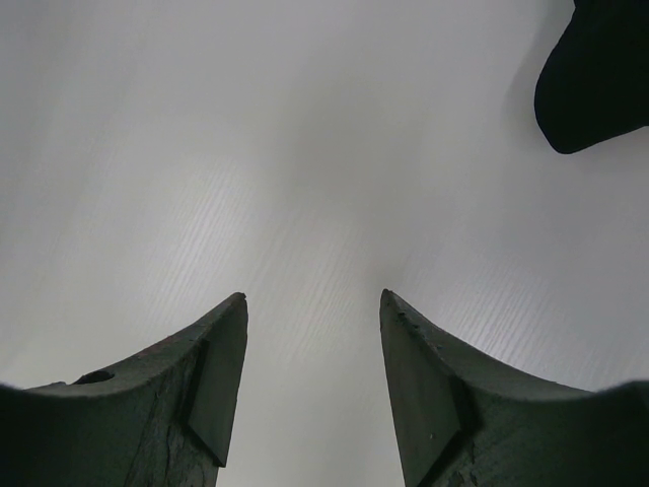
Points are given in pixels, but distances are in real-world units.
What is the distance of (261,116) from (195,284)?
14.4 centimetres

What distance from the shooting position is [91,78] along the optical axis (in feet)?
1.137

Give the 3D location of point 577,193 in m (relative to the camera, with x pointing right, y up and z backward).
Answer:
(0.167, 0.035, -0.259)

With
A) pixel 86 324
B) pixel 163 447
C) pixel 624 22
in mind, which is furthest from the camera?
pixel 86 324

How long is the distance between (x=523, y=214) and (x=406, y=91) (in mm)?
119

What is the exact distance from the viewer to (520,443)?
5.3cm

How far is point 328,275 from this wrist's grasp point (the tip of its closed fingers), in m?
0.149

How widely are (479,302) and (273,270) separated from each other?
151mm

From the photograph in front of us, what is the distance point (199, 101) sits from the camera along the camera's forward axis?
322mm

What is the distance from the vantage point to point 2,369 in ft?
1.212

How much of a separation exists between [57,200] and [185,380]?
354 mm

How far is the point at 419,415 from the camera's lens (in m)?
0.093

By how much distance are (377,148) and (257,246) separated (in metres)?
0.117

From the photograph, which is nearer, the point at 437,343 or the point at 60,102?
the point at 437,343

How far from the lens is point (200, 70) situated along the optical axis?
0.322m

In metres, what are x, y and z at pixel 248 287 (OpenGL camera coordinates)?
(-0.059, -0.032, -0.312)

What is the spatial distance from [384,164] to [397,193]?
0.89 inches

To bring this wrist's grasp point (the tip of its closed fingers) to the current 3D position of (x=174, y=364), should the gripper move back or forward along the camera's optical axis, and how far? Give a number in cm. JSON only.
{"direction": "back", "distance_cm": 6.8}

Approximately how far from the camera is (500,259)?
0.270m

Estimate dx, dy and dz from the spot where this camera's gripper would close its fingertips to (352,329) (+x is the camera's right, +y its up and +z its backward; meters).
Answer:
(0.024, -0.040, -0.144)

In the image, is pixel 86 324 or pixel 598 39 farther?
pixel 86 324

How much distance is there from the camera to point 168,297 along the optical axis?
32.8 cm

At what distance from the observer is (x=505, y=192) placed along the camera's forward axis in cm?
26.9

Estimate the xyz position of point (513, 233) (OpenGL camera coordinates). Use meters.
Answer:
(0.128, 0.009, -0.268)

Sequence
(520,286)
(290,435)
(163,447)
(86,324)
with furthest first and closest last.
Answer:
(86,324) → (290,435) → (520,286) → (163,447)

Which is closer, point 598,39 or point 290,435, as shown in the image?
point 598,39

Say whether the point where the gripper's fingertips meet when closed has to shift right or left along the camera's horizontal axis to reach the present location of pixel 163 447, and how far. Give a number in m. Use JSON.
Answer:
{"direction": "left", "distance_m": 0.024}
